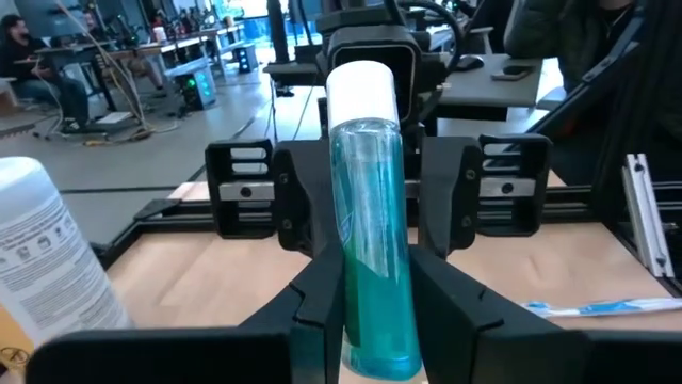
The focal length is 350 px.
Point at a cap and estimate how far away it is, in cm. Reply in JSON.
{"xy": [360, 89], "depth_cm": 10.8}
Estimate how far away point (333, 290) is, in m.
0.074
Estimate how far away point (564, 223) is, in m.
0.495
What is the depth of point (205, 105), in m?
4.477
